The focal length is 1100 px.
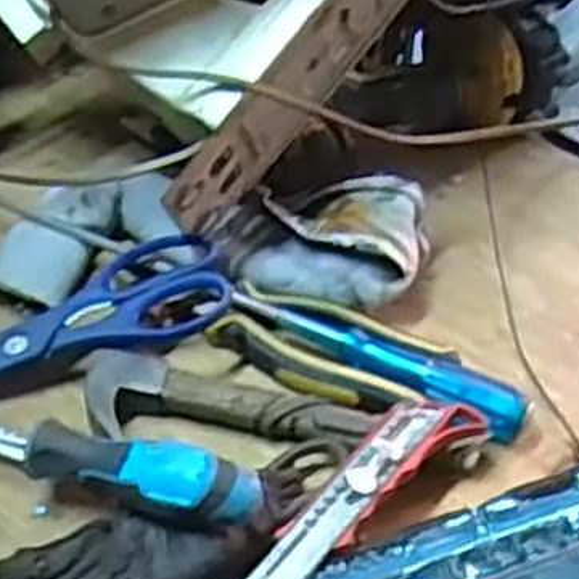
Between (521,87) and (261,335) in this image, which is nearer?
(261,335)

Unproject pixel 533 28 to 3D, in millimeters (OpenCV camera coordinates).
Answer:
(155, -166, 712)

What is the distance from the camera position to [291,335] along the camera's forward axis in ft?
1.954

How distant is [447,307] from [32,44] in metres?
0.285

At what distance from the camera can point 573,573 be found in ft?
1.608

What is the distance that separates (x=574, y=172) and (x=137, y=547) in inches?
16.16

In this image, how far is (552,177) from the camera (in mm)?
734

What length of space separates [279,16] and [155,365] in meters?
0.197

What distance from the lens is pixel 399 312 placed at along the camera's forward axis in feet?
2.107

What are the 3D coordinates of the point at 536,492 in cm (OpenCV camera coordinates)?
(11.8, 9.7, 52.1)

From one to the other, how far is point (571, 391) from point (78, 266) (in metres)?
0.283

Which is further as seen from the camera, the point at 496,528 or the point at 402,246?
the point at 402,246

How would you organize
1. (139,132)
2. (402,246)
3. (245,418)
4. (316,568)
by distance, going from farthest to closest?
(139,132) → (402,246) → (245,418) → (316,568)

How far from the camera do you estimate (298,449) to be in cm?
55.1

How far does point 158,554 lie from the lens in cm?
48.4

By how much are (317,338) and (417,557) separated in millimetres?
144

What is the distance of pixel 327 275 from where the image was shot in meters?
0.618

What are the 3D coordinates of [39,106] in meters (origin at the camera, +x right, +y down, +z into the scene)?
(-0.170, -0.124, 0.748)

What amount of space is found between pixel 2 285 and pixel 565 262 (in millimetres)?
336

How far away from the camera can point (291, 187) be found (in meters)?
0.668

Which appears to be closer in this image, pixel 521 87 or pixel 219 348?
pixel 219 348

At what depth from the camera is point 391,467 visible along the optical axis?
0.510 metres

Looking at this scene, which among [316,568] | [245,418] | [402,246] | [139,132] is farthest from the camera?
[139,132]
